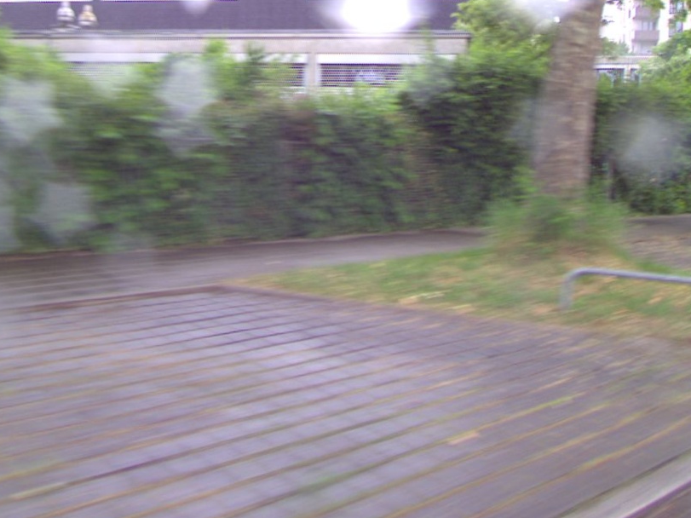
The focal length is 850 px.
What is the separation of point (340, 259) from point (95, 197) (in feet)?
9.29

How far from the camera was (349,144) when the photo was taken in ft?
39.8

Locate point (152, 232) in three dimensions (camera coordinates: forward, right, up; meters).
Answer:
(9.88, -2.28, 0.30)

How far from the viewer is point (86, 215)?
29.9ft

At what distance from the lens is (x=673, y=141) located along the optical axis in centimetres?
1938

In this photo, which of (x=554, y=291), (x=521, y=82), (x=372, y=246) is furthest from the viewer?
(x=521, y=82)

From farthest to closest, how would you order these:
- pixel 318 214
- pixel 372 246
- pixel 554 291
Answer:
1. pixel 318 214
2. pixel 372 246
3. pixel 554 291

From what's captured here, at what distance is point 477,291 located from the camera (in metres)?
8.09

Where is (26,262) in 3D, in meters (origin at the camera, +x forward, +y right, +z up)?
(8.51, -3.29, -0.05)

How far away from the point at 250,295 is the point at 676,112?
14335mm

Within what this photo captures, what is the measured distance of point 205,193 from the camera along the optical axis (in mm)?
10288

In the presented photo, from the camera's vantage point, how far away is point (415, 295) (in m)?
7.83

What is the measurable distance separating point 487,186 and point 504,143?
757 millimetres

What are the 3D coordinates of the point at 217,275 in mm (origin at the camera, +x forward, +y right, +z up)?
(8003, -1215, -155)

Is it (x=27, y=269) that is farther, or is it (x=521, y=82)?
(x=521, y=82)

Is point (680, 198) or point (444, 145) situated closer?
point (444, 145)

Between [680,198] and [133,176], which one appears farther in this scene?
[680,198]

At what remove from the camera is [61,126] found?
883 centimetres

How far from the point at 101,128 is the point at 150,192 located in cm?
91

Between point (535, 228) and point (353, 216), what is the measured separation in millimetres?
3800

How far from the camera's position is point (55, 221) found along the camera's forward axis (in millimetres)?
8892

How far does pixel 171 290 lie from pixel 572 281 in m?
3.77

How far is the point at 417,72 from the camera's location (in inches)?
547
